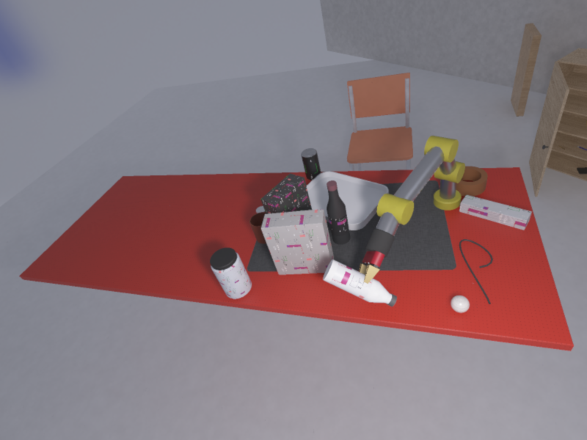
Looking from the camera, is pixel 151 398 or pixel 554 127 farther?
pixel 554 127

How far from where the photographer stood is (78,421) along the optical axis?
6.222ft

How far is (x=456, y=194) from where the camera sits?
1.16 m

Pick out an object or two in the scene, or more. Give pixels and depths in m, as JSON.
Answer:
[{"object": "box", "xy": [299, 241], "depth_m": 0.997}, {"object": "bottle", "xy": [356, 283], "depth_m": 0.853}, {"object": "tray", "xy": [351, 193], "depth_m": 1.334}]

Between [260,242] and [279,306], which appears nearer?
[279,306]

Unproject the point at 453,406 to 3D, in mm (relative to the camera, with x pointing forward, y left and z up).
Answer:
(1559, -721, -840)

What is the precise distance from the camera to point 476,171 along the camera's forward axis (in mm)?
1214

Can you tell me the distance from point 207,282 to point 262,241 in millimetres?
233

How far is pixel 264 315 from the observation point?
7.041 ft

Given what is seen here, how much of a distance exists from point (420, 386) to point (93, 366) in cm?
190.7

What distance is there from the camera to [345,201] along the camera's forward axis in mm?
1309

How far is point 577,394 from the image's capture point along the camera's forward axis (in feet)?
4.89

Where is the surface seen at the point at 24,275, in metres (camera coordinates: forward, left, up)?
(1.413, 1.096, -0.226)

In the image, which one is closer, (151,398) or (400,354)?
(400,354)

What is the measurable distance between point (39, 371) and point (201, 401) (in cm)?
118.6

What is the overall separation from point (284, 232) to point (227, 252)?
0.18m

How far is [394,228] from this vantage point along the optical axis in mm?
877

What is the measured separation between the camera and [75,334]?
7.769 feet
